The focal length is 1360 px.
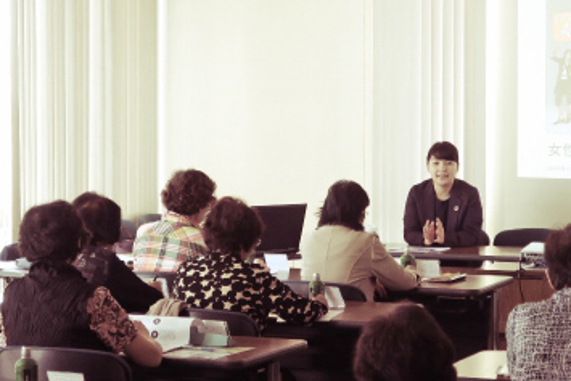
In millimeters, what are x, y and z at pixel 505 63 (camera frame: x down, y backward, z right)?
(-1000, -10592, 1732)

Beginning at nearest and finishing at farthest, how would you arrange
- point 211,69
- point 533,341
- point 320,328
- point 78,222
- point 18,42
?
point 533,341 → point 78,222 → point 320,328 → point 18,42 → point 211,69

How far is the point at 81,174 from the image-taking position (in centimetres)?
1031

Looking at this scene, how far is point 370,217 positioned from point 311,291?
4607 millimetres

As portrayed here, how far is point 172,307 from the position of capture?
18.6 feet

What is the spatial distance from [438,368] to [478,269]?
5597mm

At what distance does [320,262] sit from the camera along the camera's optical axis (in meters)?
7.01

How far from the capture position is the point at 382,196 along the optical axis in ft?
35.5

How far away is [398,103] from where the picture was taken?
10705 millimetres

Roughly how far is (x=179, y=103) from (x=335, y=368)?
5.50 metres

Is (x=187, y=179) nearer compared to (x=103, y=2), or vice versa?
(x=187, y=179)

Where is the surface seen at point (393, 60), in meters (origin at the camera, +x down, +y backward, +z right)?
(-1.03, -10.70, 0.85)

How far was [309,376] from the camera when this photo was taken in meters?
6.42

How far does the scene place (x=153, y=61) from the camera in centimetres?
1133

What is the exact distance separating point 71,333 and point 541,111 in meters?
6.23

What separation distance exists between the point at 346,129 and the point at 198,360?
610 cm

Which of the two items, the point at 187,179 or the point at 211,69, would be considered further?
the point at 211,69

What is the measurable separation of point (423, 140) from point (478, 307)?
3.27m

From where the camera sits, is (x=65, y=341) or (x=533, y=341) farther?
(x=65, y=341)

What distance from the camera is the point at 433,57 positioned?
10579 mm

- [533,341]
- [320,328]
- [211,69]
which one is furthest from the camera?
[211,69]

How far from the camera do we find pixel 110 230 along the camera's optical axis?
620 cm

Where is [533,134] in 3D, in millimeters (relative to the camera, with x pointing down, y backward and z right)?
(-441, -10537, 1938)
